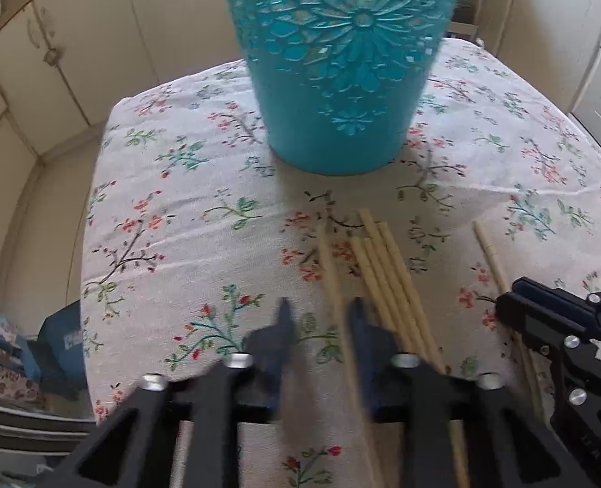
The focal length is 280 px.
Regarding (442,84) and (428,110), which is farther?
(442,84)

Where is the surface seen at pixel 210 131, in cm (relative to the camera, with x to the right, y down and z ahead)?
(-7.0, -8.5, 19.8)

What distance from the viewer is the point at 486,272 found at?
0.432 feet

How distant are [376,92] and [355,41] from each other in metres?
0.031

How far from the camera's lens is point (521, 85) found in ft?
0.752

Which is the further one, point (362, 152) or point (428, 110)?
point (428, 110)

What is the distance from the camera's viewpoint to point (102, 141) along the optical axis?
20.9 cm

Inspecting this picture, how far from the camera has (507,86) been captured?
0.227m

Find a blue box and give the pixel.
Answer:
[61, 341]

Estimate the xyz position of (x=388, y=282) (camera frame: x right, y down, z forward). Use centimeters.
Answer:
(4.3, 1.9, 13.4)

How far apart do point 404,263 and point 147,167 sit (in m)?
0.186

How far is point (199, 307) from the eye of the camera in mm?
134

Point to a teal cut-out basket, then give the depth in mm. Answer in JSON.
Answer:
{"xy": [342, 51], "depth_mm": 95}

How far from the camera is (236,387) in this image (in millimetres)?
72

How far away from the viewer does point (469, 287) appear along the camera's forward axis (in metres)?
0.129

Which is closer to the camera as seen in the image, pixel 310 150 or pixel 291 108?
pixel 291 108

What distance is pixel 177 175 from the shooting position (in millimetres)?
178

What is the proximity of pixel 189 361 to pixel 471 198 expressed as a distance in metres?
0.186

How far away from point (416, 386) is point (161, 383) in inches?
2.79
